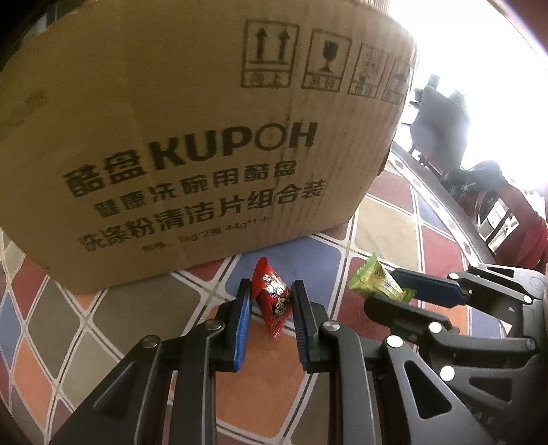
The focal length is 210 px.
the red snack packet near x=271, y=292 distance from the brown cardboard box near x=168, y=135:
4 inches
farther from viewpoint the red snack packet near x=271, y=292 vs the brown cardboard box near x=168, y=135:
the red snack packet
